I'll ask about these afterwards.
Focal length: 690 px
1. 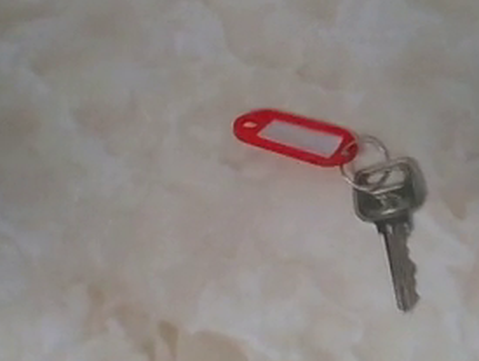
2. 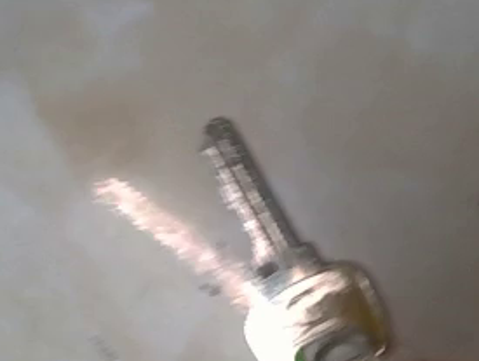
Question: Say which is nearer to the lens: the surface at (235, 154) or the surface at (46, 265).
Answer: surface at (235, 154)

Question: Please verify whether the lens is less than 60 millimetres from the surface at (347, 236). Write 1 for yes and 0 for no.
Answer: 0

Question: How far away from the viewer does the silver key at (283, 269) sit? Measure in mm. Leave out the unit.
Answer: 127

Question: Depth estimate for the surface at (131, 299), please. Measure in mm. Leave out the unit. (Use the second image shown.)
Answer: 142

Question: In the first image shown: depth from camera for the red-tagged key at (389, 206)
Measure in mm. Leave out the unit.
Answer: 242

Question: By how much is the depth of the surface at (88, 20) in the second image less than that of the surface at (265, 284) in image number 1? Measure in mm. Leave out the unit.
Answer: 112

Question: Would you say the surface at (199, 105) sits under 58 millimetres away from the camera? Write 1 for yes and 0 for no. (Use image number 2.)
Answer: 0

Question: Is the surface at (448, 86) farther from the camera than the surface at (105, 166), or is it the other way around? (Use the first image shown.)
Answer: surface at (105, 166)

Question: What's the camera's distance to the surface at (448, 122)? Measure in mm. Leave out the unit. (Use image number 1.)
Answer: 242

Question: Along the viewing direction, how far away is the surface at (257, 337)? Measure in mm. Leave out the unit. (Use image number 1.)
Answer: 247

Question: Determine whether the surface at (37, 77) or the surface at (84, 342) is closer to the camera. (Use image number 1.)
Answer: surface at (84, 342)

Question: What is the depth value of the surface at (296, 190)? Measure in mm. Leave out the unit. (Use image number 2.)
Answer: 125

